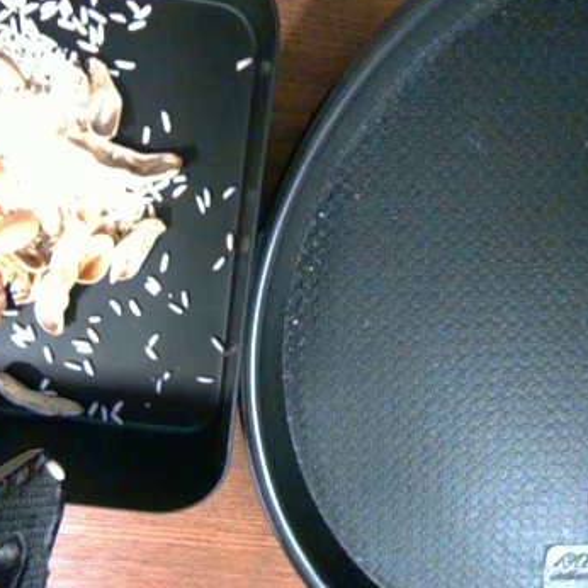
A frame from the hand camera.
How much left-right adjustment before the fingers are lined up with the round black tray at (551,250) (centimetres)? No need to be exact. right: 9 centimetres
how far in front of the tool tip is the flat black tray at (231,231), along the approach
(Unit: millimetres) 126 millimetres
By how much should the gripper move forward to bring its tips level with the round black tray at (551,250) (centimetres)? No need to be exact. 13 centimetres
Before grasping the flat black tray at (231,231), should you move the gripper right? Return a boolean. false
